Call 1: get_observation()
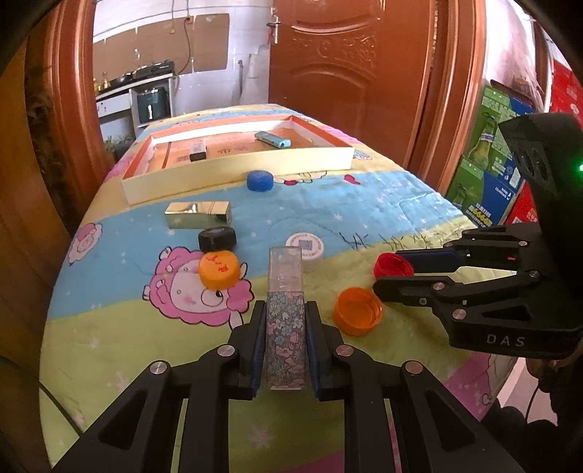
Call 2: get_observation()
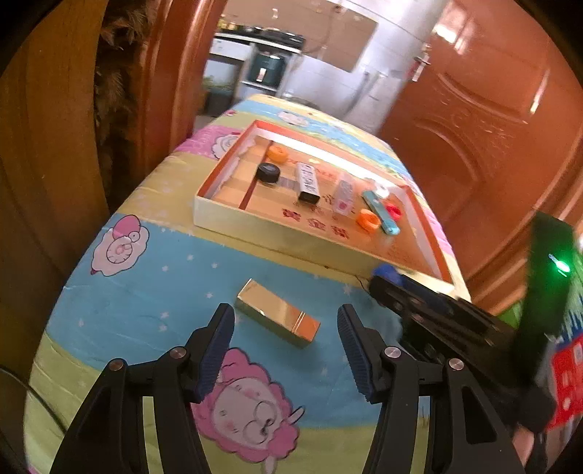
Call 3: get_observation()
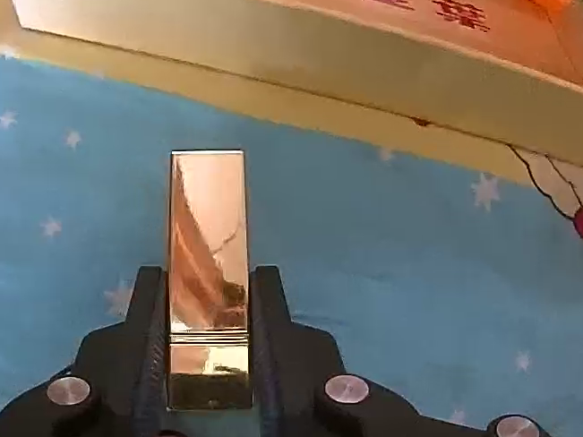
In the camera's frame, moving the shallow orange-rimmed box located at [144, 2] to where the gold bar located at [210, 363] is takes 0.018 meters to the right, 0.084 meters down and 0.038 meters back.
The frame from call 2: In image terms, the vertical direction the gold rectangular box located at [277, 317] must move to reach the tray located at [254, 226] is up.
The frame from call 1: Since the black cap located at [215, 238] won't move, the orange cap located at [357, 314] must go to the left in the image to meet it.
